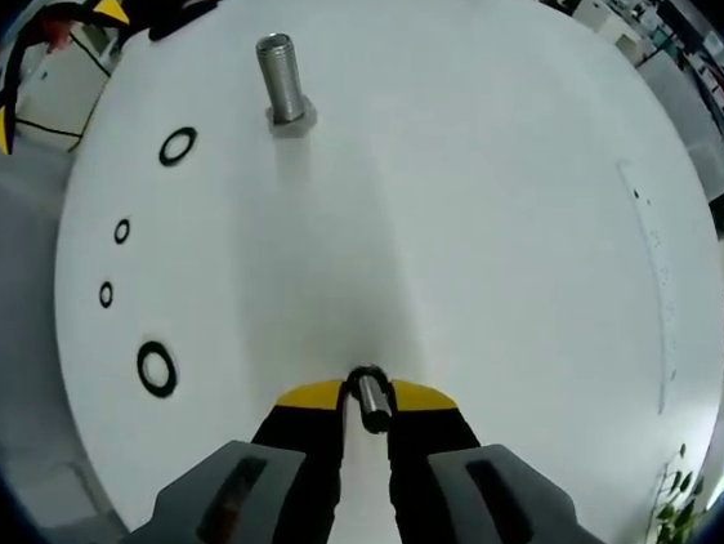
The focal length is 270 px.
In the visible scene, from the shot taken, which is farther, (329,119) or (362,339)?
(329,119)

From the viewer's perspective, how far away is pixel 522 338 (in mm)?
139

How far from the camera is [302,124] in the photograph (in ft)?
0.496

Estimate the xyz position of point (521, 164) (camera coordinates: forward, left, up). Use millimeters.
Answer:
(162, -115, 76)

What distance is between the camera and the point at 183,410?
121mm

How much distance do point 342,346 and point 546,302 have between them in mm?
128

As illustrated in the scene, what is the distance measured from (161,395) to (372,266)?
152 millimetres

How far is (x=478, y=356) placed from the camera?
0.136 m

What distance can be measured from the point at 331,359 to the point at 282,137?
5.39 inches

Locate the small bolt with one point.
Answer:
[372, 405]

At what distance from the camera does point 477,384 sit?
0.436ft

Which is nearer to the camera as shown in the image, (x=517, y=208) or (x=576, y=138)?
(x=517, y=208)

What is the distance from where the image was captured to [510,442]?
0.126 meters

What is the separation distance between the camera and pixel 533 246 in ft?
0.492

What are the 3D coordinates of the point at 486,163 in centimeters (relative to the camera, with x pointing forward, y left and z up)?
(15.9, -8.4, 7.2)

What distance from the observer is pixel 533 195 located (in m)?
0.157

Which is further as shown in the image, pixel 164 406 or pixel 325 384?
pixel 164 406

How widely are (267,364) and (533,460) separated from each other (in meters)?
0.183
